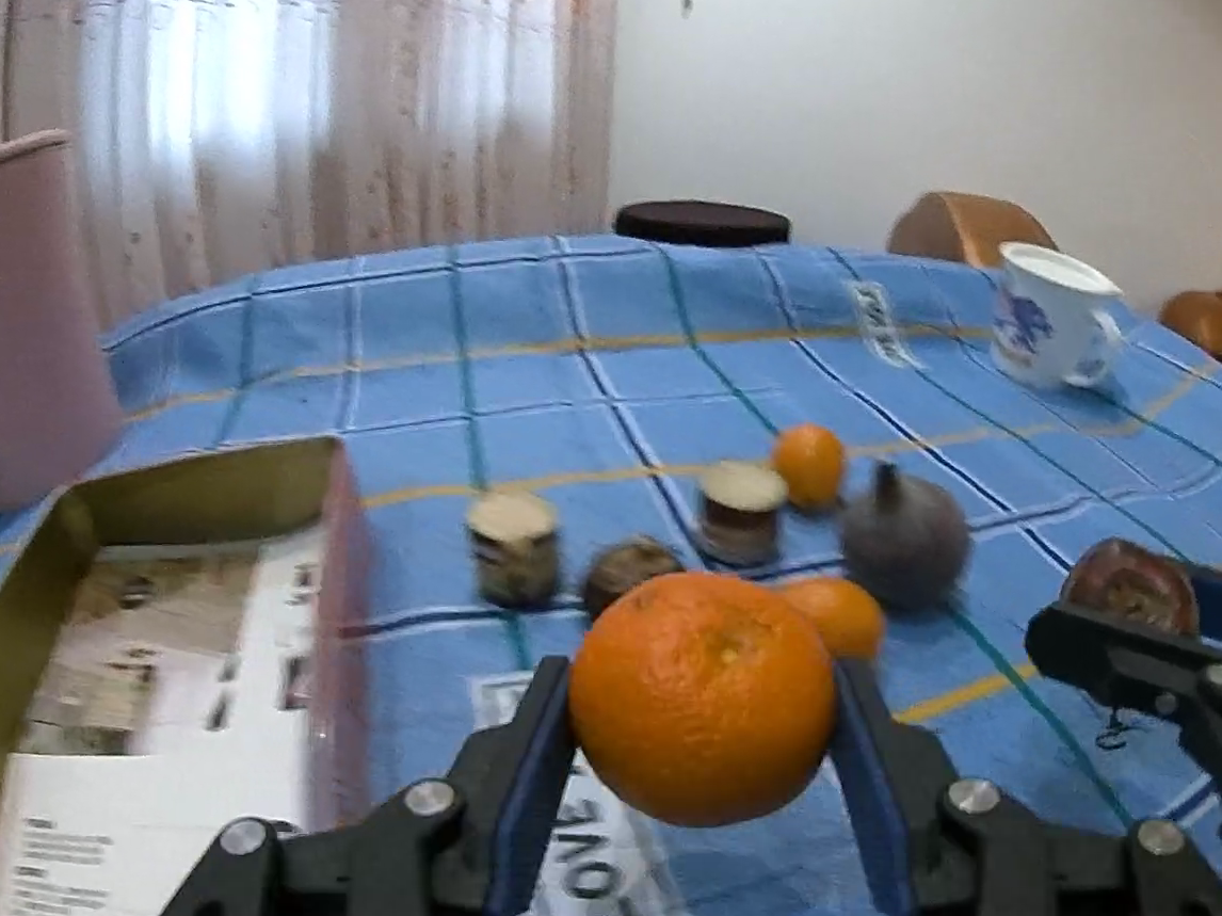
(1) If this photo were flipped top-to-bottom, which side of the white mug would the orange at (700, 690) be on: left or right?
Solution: Left.
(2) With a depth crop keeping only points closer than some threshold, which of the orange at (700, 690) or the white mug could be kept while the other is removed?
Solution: The orange.
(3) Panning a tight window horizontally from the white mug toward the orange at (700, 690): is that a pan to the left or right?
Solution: Left.
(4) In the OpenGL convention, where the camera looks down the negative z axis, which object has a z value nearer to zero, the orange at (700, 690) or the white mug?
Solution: The orange.
